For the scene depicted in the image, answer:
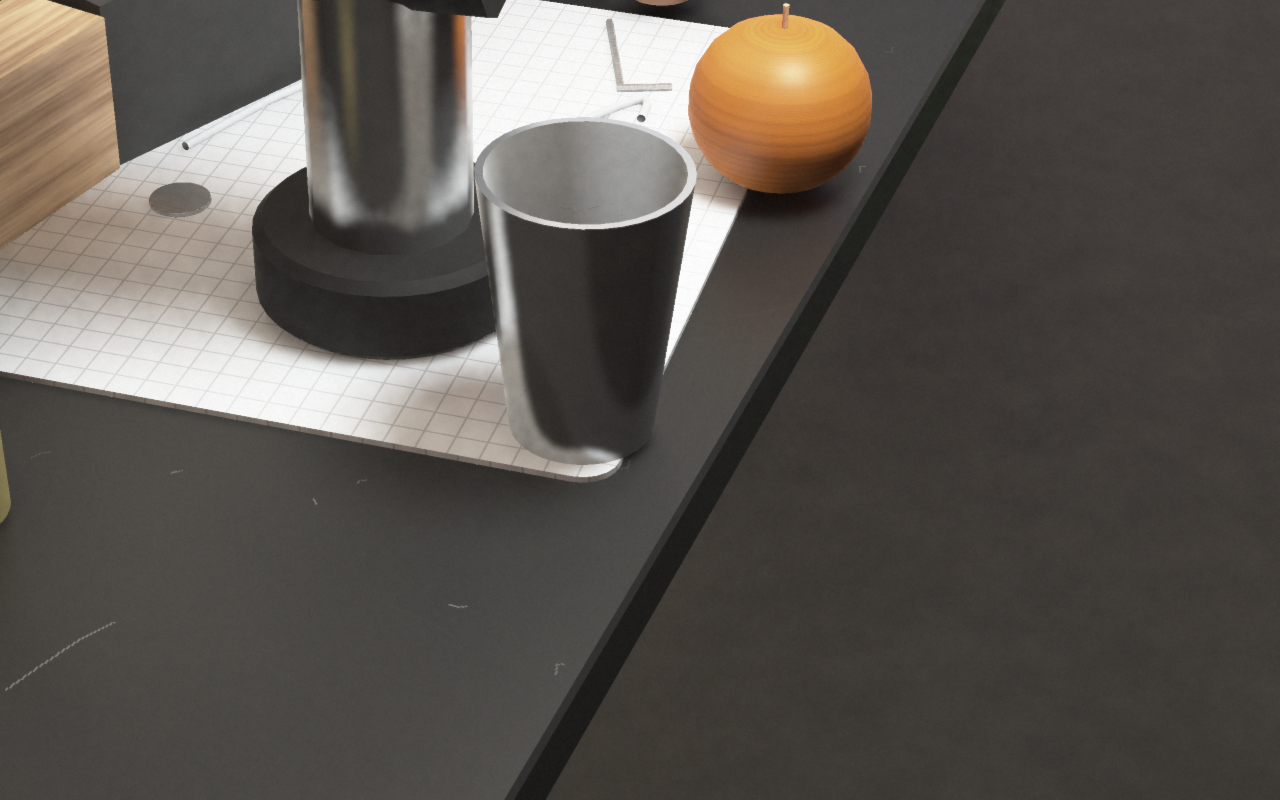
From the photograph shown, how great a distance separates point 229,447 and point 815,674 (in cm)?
119.4

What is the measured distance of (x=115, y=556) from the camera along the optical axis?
86.5 centimetres

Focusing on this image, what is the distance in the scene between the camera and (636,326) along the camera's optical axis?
875mm

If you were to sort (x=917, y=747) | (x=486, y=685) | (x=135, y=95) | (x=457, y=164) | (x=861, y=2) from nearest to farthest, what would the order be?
(x=486, y=685) → (x=457, y=164) → (x=135, y=95) → (x=861, y=2) → (x=917, y=747)

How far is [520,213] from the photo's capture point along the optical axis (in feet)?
2.778

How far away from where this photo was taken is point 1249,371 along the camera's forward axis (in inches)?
95.67

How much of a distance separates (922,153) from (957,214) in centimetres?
13.0

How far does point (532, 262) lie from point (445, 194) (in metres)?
0.109

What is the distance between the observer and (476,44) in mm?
1173

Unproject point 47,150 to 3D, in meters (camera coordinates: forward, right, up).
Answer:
(1.025, -0.239, 0.101)

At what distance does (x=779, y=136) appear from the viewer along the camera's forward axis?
102.6cm

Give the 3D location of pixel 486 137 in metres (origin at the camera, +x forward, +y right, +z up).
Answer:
(1.103, -0.067, 0.114)

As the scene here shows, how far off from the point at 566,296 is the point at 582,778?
114.0cm

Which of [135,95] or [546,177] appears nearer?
[546,177]

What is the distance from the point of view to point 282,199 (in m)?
0.988

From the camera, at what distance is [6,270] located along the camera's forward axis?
1.005m

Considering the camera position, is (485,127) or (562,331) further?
(485,127)
